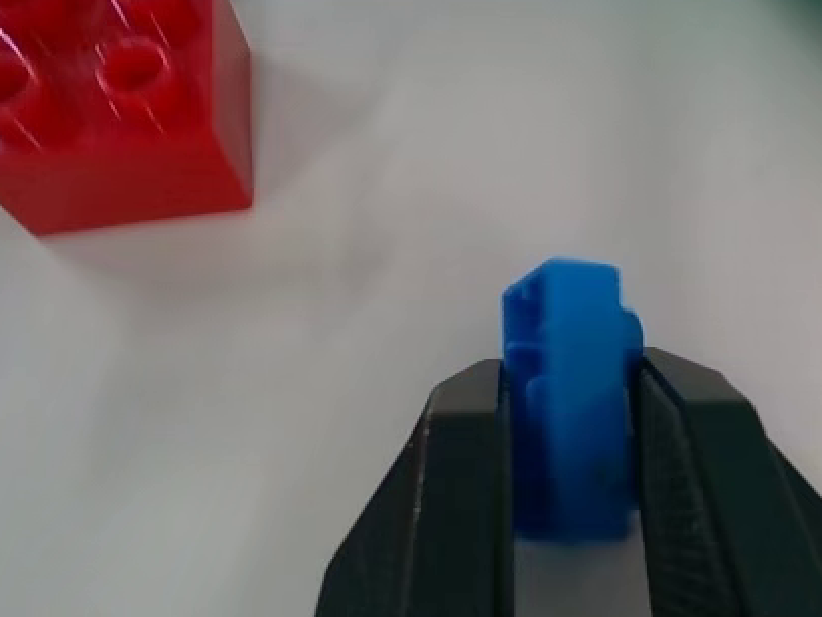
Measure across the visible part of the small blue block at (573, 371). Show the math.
Physical size ≈ 3.2 cm
Opposite edges: (573, 261), (573, 545)
Size in the image = 545 - 261 = 284 px
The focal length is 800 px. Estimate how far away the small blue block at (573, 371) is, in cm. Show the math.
Distance from the camera = focal length · physical size / size in the image = 800 · 3.2 / 284 = 9.0 cm
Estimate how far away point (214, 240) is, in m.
0.119
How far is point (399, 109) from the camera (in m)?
0.127
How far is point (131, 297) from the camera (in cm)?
11.6
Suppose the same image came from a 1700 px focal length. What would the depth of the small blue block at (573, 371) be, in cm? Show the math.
Distance from the camera = focal length · physical size / size in the image = 1700 · 3.2 / 284 = 19.2 cm
